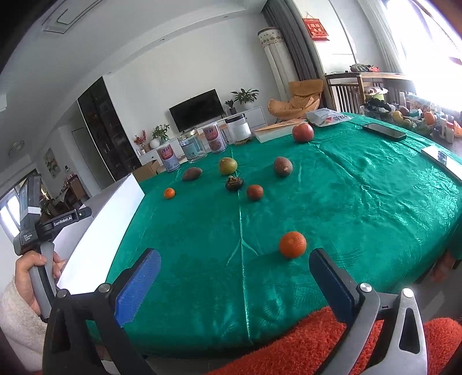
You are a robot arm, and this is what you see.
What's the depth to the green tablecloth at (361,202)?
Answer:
0.233 m
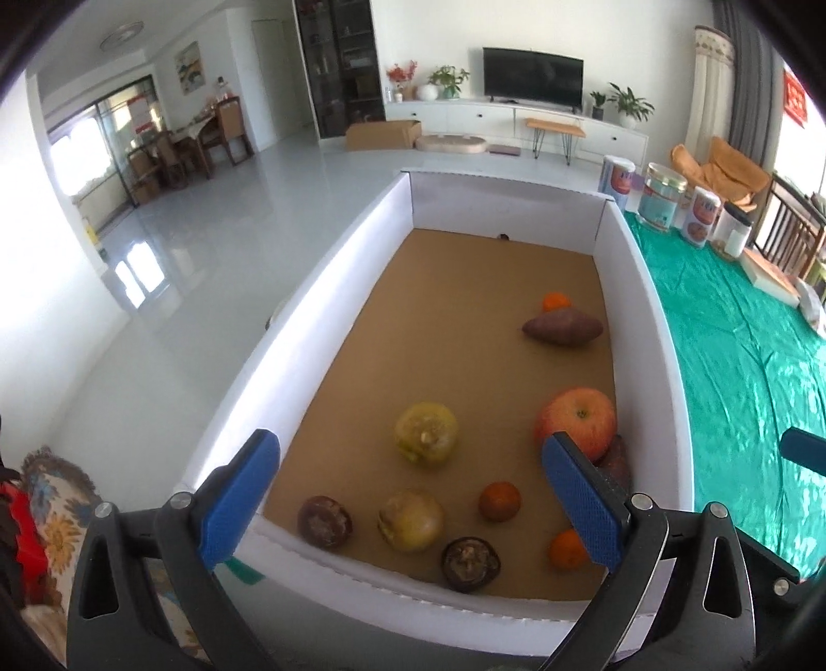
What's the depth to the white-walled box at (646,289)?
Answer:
0.213 m
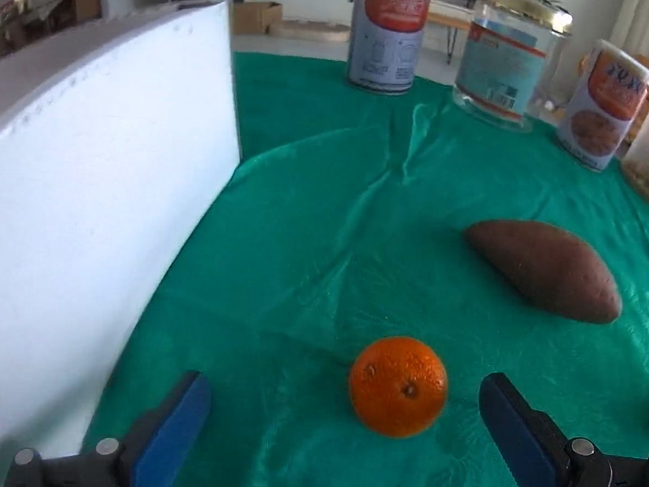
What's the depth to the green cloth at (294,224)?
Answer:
0.157 m
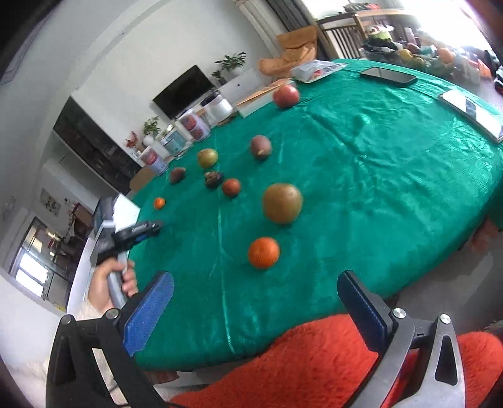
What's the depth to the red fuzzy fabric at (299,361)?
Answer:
0.106 m
